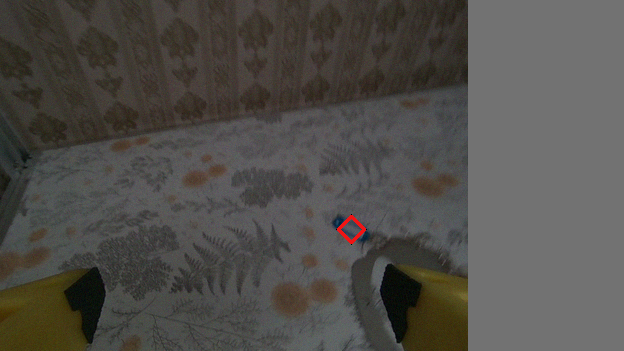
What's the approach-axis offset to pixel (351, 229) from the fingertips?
0.248 m

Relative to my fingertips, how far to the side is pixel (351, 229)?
0.154 m to the right

